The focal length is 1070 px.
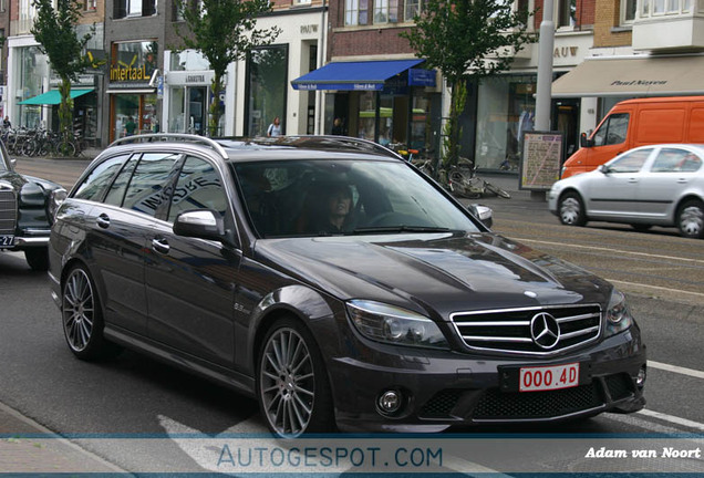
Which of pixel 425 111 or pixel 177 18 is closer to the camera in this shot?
pixel 425 111

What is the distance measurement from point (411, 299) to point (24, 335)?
4.42m

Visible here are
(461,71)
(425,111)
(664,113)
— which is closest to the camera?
(664,113)

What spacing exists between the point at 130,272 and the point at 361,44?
34123mm

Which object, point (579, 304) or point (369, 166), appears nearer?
point (579, 304)

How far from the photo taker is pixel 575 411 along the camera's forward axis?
16.2ft

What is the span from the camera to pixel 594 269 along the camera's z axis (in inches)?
496

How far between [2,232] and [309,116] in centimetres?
3200

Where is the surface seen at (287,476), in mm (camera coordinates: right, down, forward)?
(-286, 1050, 4754)

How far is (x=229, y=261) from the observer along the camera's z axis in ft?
18.5

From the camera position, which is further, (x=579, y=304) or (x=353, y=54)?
(x=353, y=54)

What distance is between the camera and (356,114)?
40.8 metres

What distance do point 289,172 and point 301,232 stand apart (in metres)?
0.49

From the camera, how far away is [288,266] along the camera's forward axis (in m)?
5.23

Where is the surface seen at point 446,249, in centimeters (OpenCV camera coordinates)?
(49, 5, 559)

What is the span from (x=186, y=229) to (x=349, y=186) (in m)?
0.99

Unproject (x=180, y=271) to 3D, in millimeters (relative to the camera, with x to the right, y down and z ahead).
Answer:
(-953, 182, 5988)

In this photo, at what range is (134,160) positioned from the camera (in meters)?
7.20

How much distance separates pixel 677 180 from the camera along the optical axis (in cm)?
1833

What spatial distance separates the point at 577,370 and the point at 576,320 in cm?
25

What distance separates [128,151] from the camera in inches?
291

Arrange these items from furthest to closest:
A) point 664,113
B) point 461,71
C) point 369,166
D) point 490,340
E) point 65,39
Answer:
point 65,39, point 461,71, point 664,113, point 369,166, point 490,340

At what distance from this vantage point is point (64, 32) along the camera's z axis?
4456 cm
